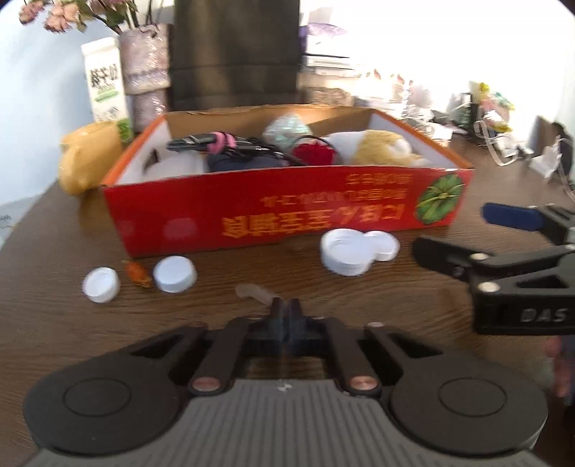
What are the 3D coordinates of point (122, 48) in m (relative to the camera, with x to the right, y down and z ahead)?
(-0.327, -0.384, 0.357)

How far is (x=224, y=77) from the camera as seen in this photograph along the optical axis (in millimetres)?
457

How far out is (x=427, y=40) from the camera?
0.511 m

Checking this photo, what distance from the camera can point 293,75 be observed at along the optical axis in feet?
1.533

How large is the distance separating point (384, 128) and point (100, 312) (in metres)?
0.413

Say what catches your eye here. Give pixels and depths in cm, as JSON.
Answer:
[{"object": "large white cap", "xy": [345, 252], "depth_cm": 19.8}, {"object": "smaller cap", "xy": [383, 244], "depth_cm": 21.3}, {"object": "red cardboard box", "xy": [288, 212], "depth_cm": 20.1}]

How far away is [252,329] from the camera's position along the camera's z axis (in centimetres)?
9.6

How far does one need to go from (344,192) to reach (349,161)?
0.237 feet

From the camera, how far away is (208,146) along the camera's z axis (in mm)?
225

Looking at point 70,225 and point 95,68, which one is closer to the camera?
point 70,225

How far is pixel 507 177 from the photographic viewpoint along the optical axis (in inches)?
16.21

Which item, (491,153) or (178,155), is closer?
(178,155)

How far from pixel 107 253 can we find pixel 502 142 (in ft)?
3.000

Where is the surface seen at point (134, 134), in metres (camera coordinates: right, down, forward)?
(-0.337, -0.236, 0.496)

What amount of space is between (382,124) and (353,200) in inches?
9.16

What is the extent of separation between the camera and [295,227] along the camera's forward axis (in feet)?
0.700

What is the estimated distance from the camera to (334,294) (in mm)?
184

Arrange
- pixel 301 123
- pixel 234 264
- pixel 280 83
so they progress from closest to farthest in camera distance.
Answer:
1. pixel 234 264
2. pixel 301 123
3. pixel 280 83
